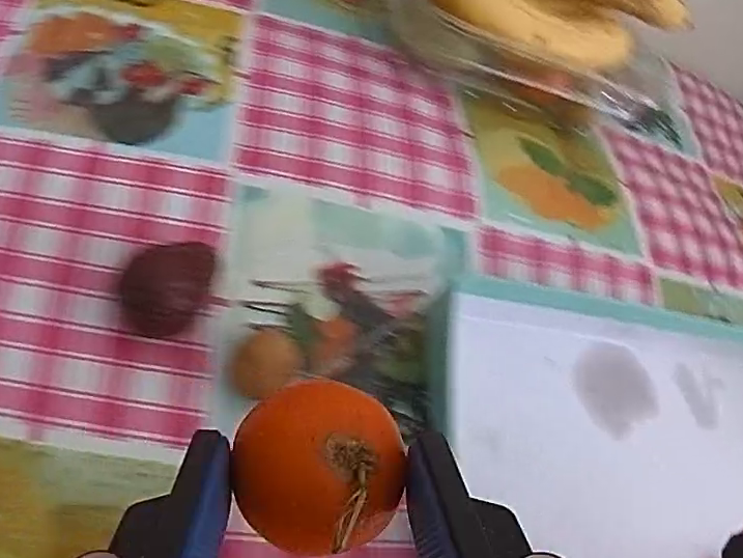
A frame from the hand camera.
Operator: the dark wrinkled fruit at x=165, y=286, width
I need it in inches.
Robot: The dark wrinkled fruit at x=165, y=286: about 1.3 in.
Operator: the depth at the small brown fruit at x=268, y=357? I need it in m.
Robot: Around 0.227 m.
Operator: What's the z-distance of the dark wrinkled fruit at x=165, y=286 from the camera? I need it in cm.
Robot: It's roughly 22.0 cm from the lens.
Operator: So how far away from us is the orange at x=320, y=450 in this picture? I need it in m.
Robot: About 0.108 m.
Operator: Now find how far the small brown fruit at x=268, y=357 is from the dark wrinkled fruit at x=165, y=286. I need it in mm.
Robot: It comes to 45 mm.
